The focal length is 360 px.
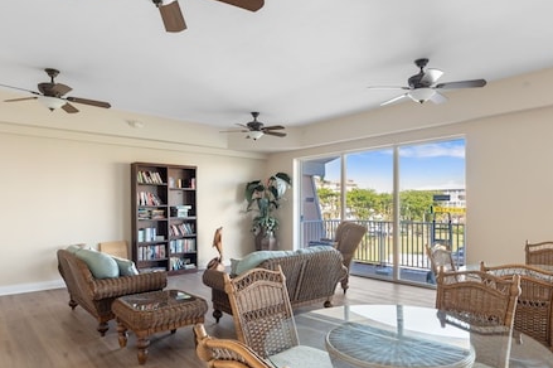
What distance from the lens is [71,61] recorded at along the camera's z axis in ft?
13.6

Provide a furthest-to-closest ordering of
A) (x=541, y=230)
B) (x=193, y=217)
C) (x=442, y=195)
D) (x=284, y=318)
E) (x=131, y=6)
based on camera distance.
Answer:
(x=193, y=217)
(x=442, y=195)
(x=541, y=230)
(x=131, y=6)
(x=284, y=318)

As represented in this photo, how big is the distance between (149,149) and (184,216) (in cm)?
143

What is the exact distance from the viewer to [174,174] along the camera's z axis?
7.21m

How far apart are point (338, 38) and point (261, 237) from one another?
209 inches

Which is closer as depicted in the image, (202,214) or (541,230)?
(541,230)

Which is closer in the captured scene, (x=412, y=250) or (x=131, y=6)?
(x=131, y=6)

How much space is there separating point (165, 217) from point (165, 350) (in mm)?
3863

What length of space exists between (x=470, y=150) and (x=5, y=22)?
562cm

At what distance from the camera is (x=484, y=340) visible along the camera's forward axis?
5.82 feet

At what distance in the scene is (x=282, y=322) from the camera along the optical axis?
6.83 feet

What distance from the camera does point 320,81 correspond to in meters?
4.83

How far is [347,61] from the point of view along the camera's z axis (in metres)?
4.14

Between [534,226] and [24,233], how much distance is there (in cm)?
724

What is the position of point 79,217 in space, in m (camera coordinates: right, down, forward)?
(-3.27, 0.58, 6.01)

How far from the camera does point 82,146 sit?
614 centimetres

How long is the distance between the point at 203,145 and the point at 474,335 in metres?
6.33

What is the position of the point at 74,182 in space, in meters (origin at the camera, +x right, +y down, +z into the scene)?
(-3.33, -0.01, 6.02)

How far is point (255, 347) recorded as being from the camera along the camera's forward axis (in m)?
1.89

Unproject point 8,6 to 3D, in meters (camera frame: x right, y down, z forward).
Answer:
(-2.14, -1.40, 3.04)

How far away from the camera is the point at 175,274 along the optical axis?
675 centimetres

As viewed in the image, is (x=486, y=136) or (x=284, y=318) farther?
(x=486, y=136)

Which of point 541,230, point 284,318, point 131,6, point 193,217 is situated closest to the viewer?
point 284,318
